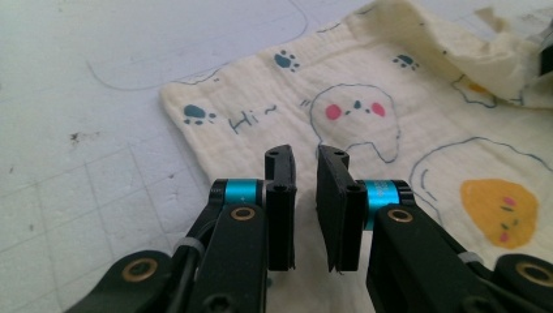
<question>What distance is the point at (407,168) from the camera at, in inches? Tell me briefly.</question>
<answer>The estimated depth of the point at (407,168) from the camera is 5.0 in.</answer>
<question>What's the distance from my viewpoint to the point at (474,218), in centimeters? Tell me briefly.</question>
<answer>The range from the camera to the point at (474,218) is 10.9 cm.</answer>
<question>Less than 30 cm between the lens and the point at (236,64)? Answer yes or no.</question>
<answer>yes</answer>
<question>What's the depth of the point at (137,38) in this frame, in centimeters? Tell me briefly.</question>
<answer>The point at (137,38) lies at roughly 17.6 cm from the camera.</answer>
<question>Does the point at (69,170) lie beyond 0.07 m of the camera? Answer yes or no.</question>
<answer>yes</answer>
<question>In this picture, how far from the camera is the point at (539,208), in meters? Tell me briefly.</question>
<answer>In this image, the depth of the point at (539,208) is roughly 0.117 m.</answer>
